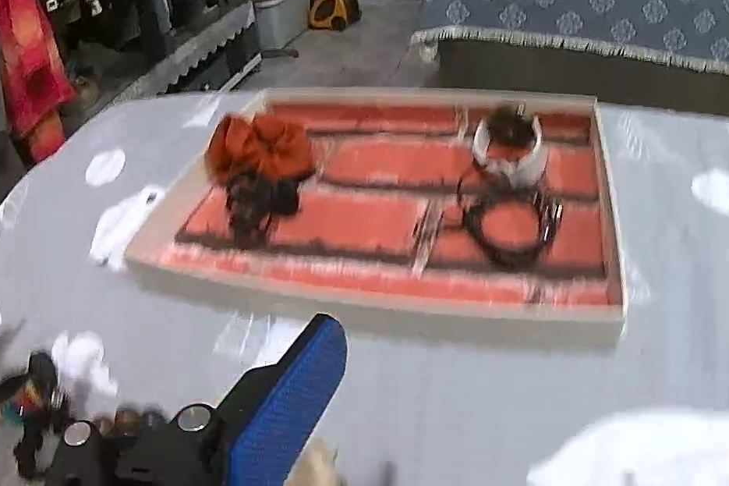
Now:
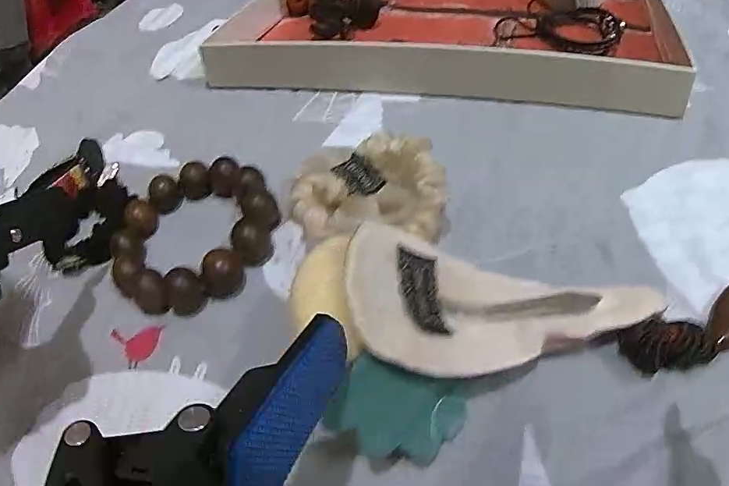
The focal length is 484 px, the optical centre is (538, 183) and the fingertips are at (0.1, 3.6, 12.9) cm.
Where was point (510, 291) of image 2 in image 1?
out of view
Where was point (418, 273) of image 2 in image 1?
out of view
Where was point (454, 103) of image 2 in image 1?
[367, 343]
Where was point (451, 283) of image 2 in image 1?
out of view
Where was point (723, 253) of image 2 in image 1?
out of view
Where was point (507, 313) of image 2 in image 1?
out of view
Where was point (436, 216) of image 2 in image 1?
out of view
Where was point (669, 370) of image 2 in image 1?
out of view
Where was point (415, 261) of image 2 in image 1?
out of view
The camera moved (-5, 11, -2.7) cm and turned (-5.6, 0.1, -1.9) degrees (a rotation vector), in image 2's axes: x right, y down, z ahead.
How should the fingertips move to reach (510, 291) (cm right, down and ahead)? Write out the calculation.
In image 1: out of view, so can't triangulate
Depth by eye: about 17.3 cm
Right of the camera = (x - centre x) * depth / focal length = (510 - 538) * 17.3 / 484 = -1.0 cm
Down from the camera = (y - centre y) * depth / focal length = (291 - 183) * 17.3 / 484 = 3.9 cm
From the fingertips = (right, down, depth) - fingertips = (-1.0, 3.9, 17.3) - (0.1, 3.6, 12.9) = (-1.1, 0.3, 4.4) cm
If I closed now, would that point be between the fingertips? no
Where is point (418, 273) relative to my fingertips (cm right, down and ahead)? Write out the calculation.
In image 1: out of view, so can't triangulate
Depth by eye: about 14.8 cm
Right of the camera = (x - centre x) * depth / focal length = (418 - 538) * 14.8 / 484 = -3.7 cm
Down from the camera = (y - centre y) * depth / focal length = (273 - 183) * 14.8 / 484 = 2.8 cm
From the fingertips = (right, down, depth) - fingertips = (-3.7, 2.8, 14.8) - (0.1, 3.6, 12.9) = (-3.8, -0.8, 1.9) cm
If I closed now, would that point be between the fingertips? no
